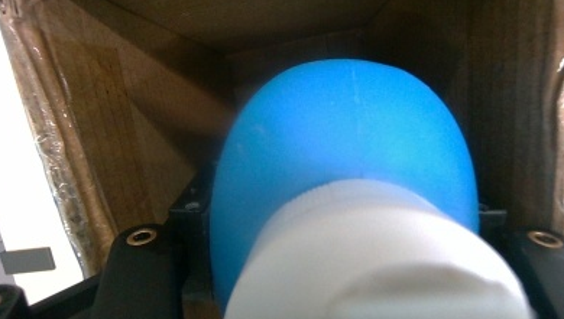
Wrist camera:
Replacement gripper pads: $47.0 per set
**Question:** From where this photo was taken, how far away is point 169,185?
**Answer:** 0.099 meters.

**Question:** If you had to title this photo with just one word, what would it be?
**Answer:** Grasp

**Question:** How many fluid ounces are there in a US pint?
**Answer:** 16 fluid ounces

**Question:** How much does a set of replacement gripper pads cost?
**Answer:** A set of replacement gripper pads costs $47.0.

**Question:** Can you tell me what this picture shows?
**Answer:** A smooth, rounded blue object with a white part in front of it is seen up close between black gripper parts, with the inside of a cardboard box behind it.

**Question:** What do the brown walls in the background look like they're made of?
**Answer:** Corrugated cardboard

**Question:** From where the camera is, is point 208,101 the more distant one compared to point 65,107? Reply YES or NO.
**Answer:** YES.

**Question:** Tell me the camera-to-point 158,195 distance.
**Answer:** 0.092 meters.

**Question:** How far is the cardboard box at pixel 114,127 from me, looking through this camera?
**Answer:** 0.081 meters.

